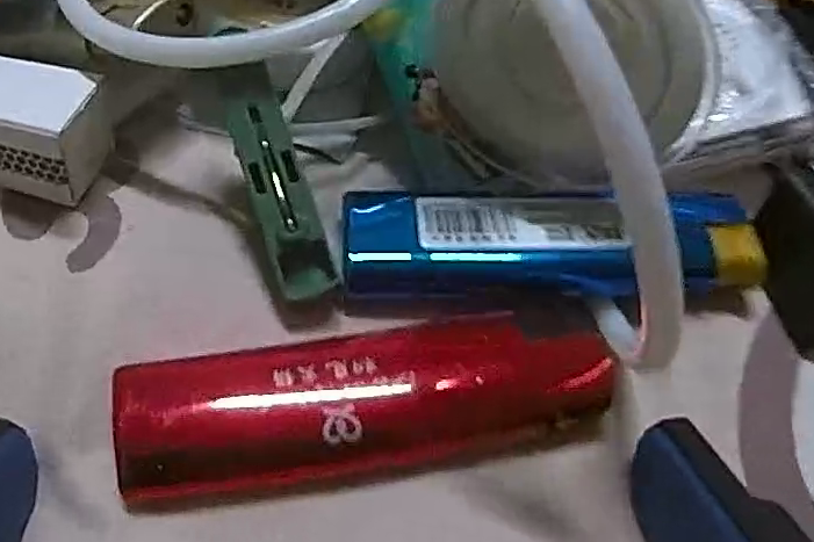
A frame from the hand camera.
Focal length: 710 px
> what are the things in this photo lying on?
a pale printed cloth
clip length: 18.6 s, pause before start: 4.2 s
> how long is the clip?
the clip is 18.6 s long.
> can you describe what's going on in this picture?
a bunch of small items are cluttered together on a light patterned cloth, including a shiny red cylinder, a shiny blue item with a barcode label, a green plastic piece and a white box. a white tube or cable loops over the top of them, and dark gripper tips poke in at the lower edges.
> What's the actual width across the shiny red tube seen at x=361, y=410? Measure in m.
0.022 m
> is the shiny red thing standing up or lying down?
it's lying on its side.
